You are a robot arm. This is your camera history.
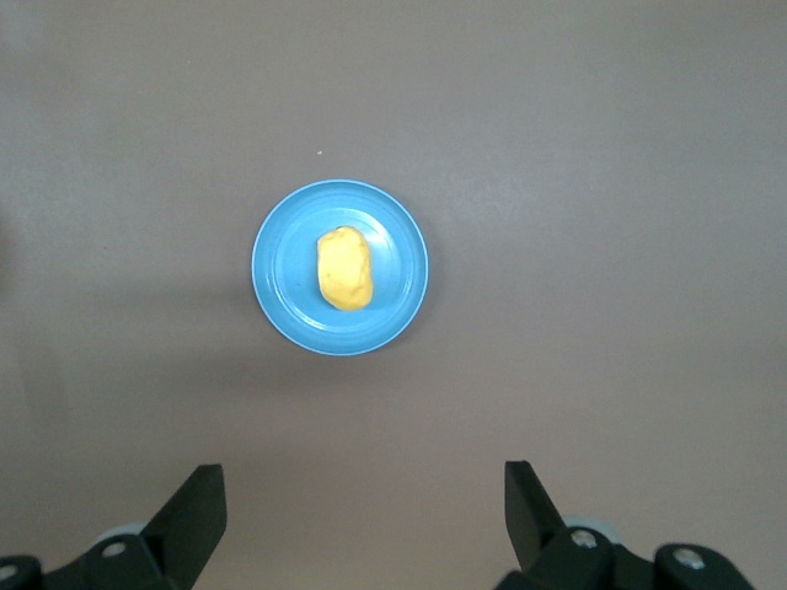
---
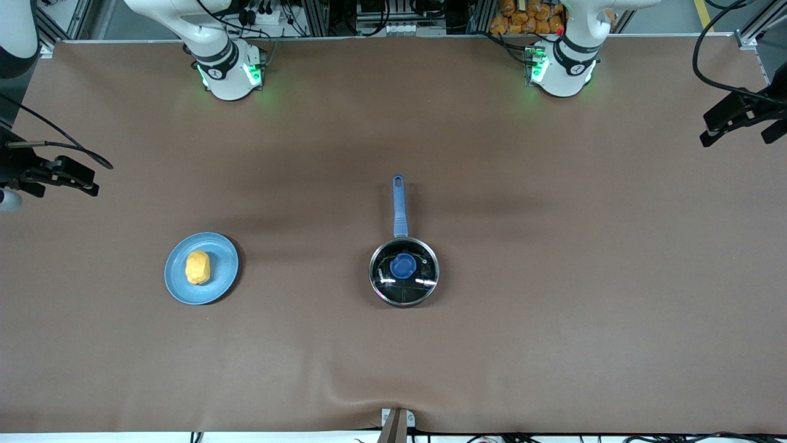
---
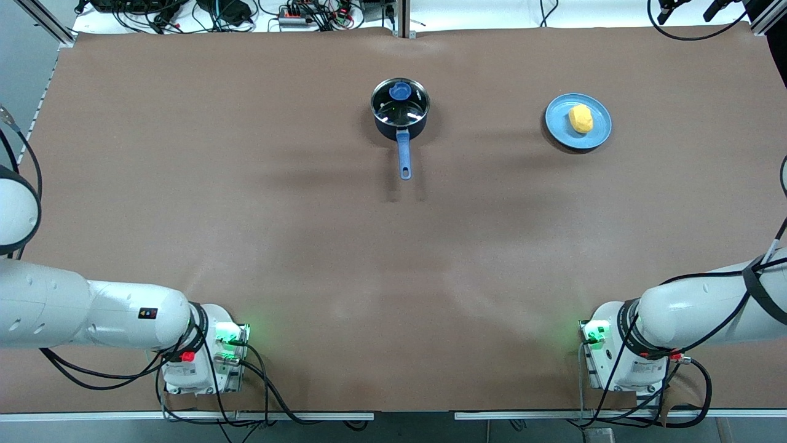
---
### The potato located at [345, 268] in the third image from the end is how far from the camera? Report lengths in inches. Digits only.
19.7

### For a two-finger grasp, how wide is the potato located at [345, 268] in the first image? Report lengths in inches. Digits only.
2.3

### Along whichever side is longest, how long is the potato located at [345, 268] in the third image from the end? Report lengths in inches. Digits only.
3.5

